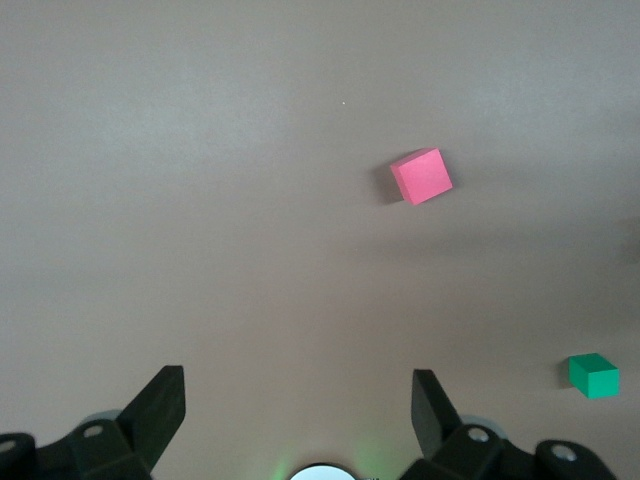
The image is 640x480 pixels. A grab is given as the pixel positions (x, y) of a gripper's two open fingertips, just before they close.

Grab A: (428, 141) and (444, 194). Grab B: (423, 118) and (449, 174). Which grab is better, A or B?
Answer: A

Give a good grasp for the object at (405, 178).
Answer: [[412, 149], [425, 202]]

